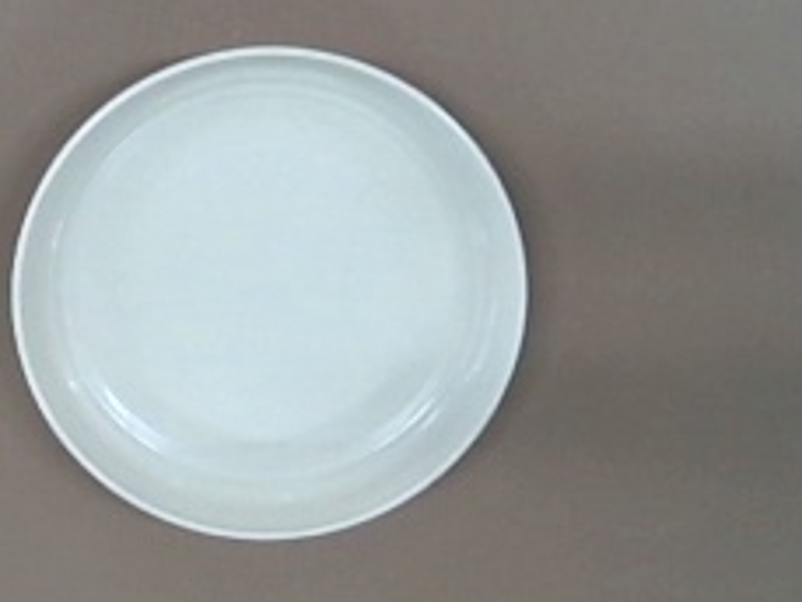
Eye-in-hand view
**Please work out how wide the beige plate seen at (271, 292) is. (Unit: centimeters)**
19.9cm

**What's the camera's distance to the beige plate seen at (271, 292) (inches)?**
21.4in

